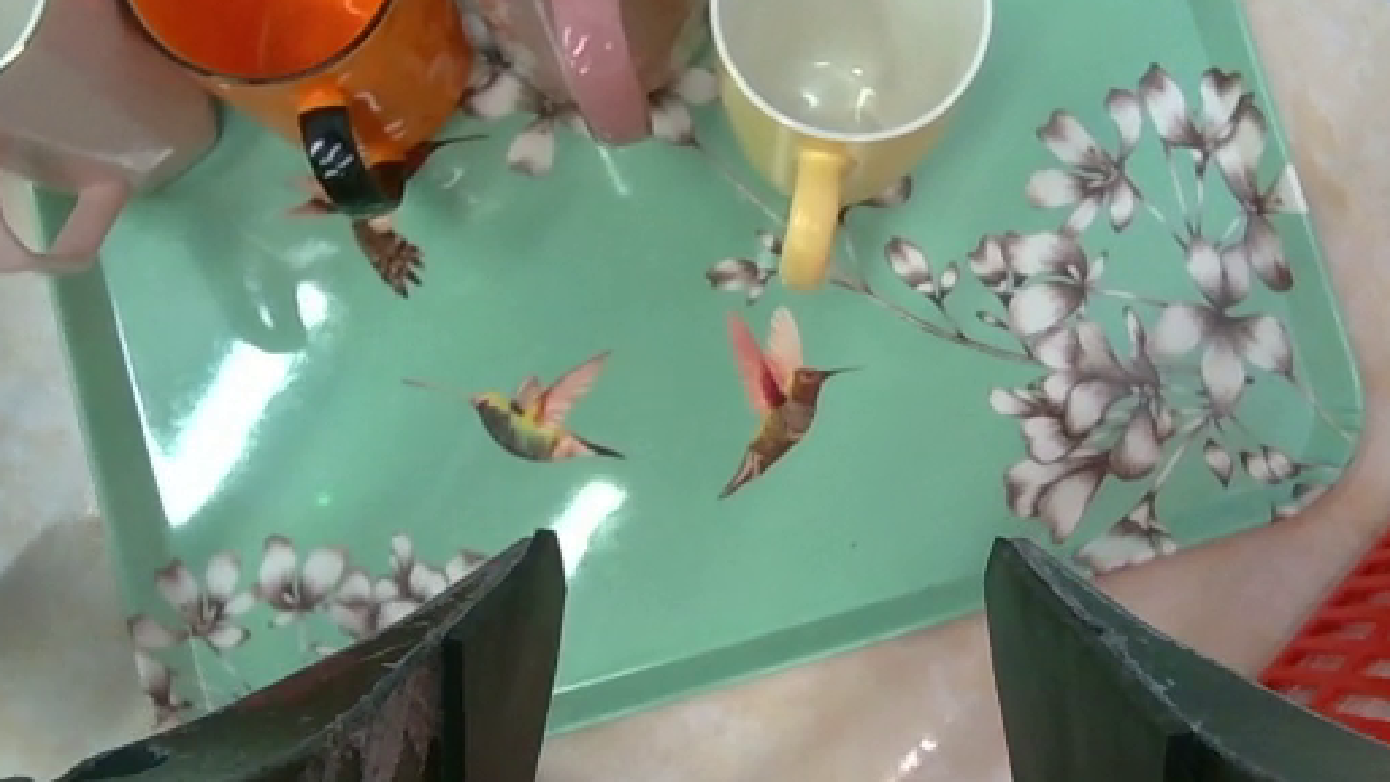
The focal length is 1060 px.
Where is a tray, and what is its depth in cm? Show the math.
Location: (1131, 393)
Opposite edges: (89, 445), (1265, 93)
Size in the image = sqrt((1265 - 89)^2 + (445 - 93)^2) = 1228 px
Real size ≈ 45.4 cm
Depth = focal length * real size / size in the image = 1060 * 45.4 / 1228 = 39.2 cm
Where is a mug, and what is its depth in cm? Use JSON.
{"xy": [847, 4], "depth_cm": 36.4}
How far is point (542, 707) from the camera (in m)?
0.135
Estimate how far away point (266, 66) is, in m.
0.383
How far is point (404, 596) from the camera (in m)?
0.381
